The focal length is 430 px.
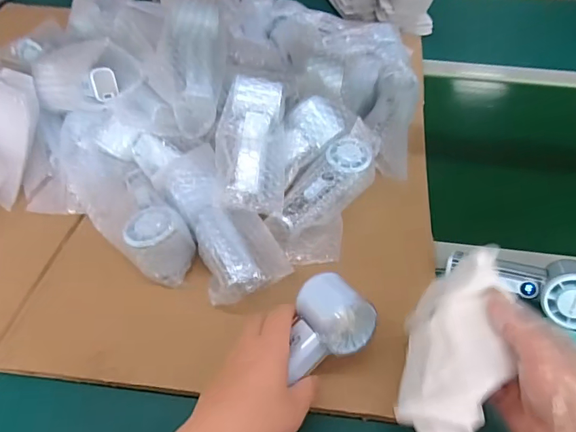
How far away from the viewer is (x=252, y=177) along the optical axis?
48.2 cm

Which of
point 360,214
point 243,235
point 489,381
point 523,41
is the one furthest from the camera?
point 523,41

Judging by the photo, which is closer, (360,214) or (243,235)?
(243,235)

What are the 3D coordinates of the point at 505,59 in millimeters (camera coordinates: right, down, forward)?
(632, -454, 1217)

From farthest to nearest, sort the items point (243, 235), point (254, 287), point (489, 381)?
point (243, 235), point (254, 287), point (489, 381)

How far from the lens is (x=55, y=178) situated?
0.58 metres

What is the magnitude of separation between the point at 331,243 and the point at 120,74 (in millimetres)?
340

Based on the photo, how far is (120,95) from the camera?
0.55 metres

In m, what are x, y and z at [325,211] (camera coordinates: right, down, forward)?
(0.045, -0.005, 0.508)

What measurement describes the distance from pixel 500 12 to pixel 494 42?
0.269 ft

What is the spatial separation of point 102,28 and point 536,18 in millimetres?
1064

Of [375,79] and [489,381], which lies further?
[375,79]

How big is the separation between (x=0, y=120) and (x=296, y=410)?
50.0cm

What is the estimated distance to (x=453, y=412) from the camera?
0.30 m

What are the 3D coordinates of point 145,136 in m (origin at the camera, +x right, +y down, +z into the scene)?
(-0.177, -0.099, 0.559)

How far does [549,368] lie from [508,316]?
4.6 cm

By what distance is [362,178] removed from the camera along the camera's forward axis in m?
0.53

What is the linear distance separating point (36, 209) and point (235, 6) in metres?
0.47

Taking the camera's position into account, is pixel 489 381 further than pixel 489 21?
No

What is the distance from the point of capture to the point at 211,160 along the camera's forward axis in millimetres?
534

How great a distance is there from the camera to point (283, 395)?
0.33 metres

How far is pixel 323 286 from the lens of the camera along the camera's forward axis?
1.289 feet

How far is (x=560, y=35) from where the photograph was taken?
3.467 ft
